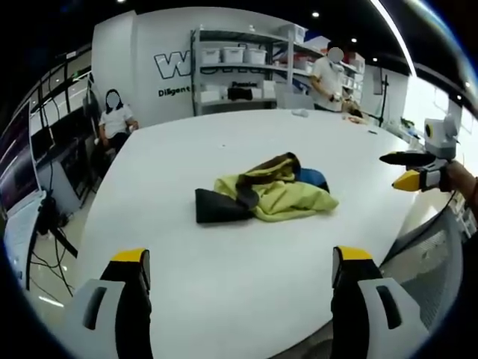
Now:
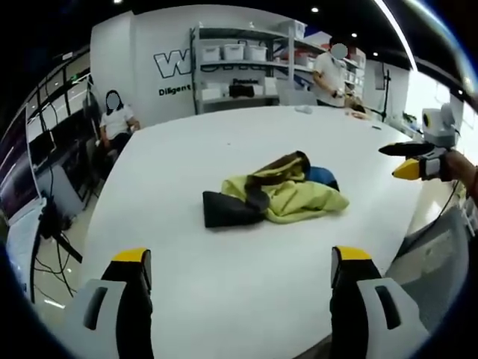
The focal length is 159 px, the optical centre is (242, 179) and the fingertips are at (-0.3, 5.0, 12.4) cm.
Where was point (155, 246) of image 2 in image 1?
[152, 243]
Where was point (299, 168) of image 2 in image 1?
[290, 169]
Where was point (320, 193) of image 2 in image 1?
[309, 193]
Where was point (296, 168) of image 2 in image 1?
[287, 169]
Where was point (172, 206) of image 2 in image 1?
[167, 204]
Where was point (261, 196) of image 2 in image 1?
[250, 194]
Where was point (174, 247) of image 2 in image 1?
[168, 243]
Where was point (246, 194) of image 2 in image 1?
[237, 193]
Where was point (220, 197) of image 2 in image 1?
[212, 194]
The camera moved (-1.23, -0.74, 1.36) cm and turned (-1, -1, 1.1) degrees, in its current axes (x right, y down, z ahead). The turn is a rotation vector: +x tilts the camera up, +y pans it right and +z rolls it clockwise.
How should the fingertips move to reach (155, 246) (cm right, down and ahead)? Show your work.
Match in image 1: (152, 243)
Lens distortion: too large to triangulate
Estimated depth ≈ 24.0 cm
Right of the camera ≈ -15.9 cm
Down from the camera ≈ 12.1 cm
From the fingertips = (right, down, depth) - fingertips = (-15.9, 12.1, 24.0) - (-0.3, 5.0, 12.4) = (-15.6, 7.1, 11.6) cm
Is that point where the fingertips would close? no
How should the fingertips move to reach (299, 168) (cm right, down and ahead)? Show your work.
Match in image 1: (290, 169)
Lens distortion: small
Without the rotation = (290, 169) rotated by (1, 1, -1.1) degrees = (293, 165)
Disparity in x = 293 - 299 = -6 px, too small to triangulate
Estimated depth ≈ 34.4 cm
Right of the camera ≈ 13.0 cm
Down from the camera ≈ -2.5 cm
From the fingertips = (right, down, depth) - fingertips = (13.0, -2.5, 34.4) - (-0.3, 5.0, 12.4) = (13.3, -7.5, 22.0) cm
Is that point where the fingertips would close? no
